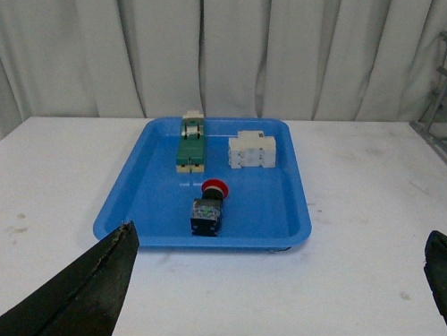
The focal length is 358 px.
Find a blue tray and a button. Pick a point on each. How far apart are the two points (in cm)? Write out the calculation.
Blue tray: at (270, 219), depth ~ 49.7 cm
Button: at (208, 209), depth ~ 46.2 cm
Difference across the image ~ 8.5 cm
Depth difference = 49.7 - 46.2 = 3.5 cm
Total distance = sqrt(difference across the image**2 + depth difference**2) = sqrt(8.5**2 + 3.5**2) = 9.2 cm
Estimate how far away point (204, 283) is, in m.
0.400
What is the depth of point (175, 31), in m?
0.638
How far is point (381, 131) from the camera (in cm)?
73.6
